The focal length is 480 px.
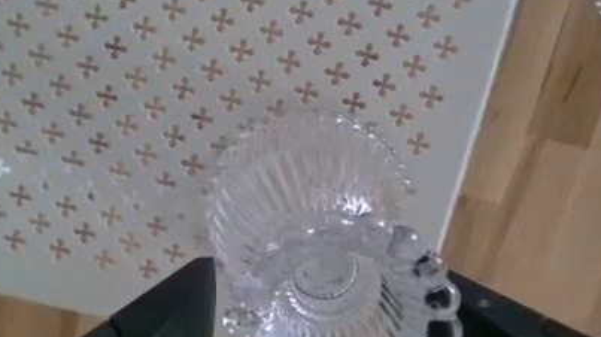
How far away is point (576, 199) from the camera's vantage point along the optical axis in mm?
342

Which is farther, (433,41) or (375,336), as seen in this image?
(433,41)

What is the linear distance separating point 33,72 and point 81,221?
53mm

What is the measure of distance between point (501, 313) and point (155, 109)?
4.89 inches

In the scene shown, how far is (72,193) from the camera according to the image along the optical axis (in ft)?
0.536

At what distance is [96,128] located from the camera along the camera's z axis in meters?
0.161

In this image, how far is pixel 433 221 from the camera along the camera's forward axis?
173 mm

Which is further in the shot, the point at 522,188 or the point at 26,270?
the point at 522,188

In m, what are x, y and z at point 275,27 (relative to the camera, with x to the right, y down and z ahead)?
(-0.009, -0.047, 0.164)

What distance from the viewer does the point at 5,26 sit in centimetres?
15.4

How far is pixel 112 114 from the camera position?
16.0 centimetres

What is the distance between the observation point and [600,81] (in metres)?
0.327

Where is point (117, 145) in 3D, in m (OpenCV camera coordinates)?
(-0.063, -0.008, 0.162)

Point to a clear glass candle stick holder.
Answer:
(327, 275)

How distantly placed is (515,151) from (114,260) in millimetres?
273

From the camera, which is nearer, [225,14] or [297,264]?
[297,264]

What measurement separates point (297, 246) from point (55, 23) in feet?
0.400

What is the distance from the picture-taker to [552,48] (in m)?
0.322
